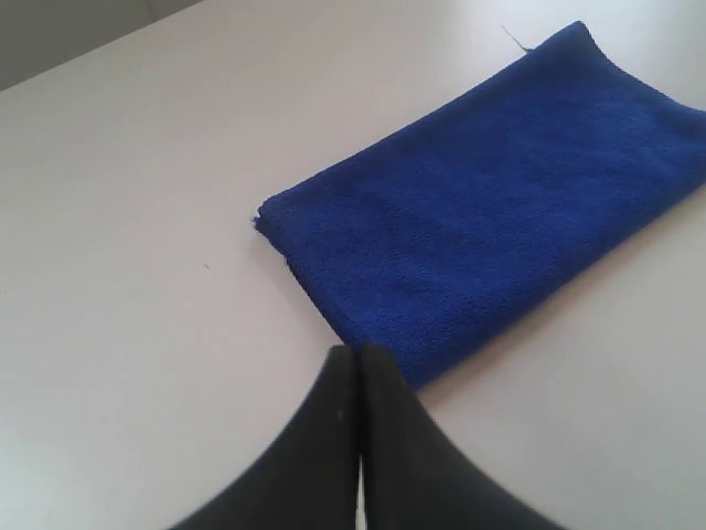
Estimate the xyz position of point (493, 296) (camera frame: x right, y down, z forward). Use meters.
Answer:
(0.085, 0.033, 0.323)

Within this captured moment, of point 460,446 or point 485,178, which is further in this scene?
point 485,178

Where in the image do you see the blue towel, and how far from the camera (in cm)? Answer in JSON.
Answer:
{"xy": [485, 199], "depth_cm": 37.8}

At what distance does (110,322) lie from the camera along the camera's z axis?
36.2 centimetres

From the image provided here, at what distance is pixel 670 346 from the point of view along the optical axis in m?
0.301

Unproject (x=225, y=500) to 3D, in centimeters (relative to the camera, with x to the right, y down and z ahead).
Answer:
(-1.5, 3.1, 6.5)

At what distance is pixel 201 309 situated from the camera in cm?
36.0

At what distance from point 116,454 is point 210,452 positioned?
54 millimetres

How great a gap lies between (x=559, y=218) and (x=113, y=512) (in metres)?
0.312

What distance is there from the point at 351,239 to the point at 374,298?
0.174 feet

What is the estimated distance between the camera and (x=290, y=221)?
382mm

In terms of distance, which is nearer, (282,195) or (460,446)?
(460,446)

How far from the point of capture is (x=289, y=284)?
363 mm

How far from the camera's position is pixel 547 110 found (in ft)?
1.424

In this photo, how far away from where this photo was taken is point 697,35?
0.485m

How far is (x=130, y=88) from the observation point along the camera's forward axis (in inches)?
21.08

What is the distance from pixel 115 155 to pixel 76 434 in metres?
0.249
